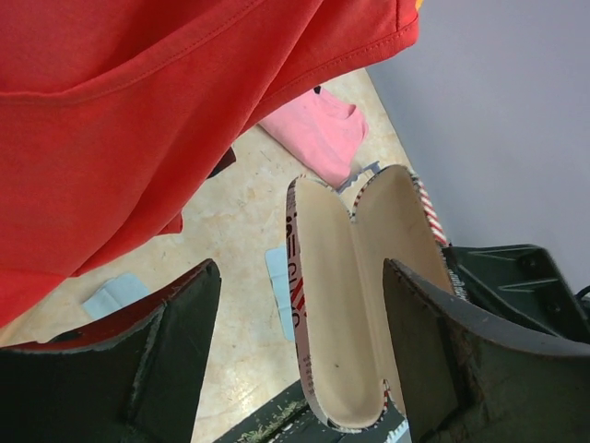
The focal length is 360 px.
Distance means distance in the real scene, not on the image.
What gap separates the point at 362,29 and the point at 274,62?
0.038 meters

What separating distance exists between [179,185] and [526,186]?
0.722 metres

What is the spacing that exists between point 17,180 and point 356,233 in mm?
222

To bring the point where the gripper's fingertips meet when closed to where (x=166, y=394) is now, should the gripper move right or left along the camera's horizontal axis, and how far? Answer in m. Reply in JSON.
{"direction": "left", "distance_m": 0.035}

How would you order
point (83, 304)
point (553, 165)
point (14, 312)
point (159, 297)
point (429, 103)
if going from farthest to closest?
point (429, 103), point (553, 165), point (83, 304), point (14, 312), point (159, 297)

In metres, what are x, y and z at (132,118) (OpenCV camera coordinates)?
(-0.085, -0.052, 0.182)

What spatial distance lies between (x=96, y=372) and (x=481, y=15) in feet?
2.800

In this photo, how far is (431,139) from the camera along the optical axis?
0.835 m

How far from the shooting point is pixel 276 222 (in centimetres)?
56.6

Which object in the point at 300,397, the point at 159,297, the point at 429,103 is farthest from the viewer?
the point at 429,103

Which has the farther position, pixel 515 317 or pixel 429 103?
pixel 429 103

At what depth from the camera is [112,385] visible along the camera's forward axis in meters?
0.066

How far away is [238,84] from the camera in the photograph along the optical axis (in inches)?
6.38

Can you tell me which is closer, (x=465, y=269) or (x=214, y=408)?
(x=465, y=269)

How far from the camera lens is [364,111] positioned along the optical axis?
2.563 feet

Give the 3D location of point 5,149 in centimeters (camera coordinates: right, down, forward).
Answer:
(-16.1, -4.0, 19.5)

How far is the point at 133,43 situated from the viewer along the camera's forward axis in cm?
16.0

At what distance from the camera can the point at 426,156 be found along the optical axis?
85.6 centimetres

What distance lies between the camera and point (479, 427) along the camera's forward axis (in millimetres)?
71

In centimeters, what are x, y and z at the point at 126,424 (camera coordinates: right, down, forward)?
(-3.5, 4.1, 7.2)

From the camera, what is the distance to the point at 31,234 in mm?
269

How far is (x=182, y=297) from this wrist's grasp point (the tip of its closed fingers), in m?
0.057

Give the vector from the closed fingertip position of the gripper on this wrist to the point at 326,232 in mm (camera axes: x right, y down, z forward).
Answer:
(18, -12, 101)

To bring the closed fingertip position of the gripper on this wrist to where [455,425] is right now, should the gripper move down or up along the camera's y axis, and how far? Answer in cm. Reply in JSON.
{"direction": "down", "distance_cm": 2.6}

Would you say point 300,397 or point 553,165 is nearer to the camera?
point 300,397

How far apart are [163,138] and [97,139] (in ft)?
0.123

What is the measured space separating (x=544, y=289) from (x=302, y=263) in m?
0.150
